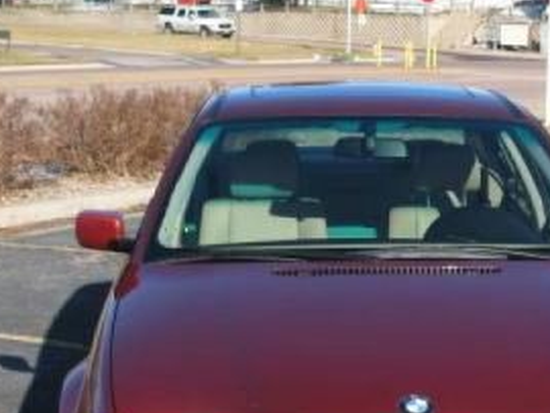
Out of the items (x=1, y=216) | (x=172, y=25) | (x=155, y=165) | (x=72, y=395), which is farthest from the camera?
(x=172, y=25)

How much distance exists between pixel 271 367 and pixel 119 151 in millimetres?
10785

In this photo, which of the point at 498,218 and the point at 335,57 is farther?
the point at 335,57

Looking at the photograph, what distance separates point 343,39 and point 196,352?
64.4 meters

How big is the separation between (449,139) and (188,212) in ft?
3.60

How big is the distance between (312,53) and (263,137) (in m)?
48.0

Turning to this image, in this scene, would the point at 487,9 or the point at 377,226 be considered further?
the point at 487,9

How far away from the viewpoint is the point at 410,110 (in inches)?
201

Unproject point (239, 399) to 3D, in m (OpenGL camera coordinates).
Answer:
(-0.09, -0.49, -3.29)

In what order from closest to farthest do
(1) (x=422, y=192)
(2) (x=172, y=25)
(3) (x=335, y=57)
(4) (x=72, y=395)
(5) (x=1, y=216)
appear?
(4) (x=72, y=395), (1) (x=422, y=192), (5) (x=1, y=216), (3) (x=335, y=57), (2) (x=172, y=25)

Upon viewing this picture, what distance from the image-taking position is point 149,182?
45.5ft

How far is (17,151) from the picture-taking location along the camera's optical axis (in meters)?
12.9

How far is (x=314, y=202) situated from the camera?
4745 millimetres

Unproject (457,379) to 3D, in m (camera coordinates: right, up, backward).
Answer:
(0.47, -0.44, -3.31)

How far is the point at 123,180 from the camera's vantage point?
1396cm

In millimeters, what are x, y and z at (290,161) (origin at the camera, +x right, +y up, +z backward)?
(58, 164, -4852)

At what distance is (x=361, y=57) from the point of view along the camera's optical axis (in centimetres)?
5179

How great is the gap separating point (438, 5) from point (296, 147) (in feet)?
241

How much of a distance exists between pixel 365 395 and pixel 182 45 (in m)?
54.3

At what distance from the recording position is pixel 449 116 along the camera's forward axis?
5.03m

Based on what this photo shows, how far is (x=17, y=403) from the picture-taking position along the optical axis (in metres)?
6.16

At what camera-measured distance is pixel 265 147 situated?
4.88 meters

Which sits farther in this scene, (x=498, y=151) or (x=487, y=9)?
(x=487, y=9)
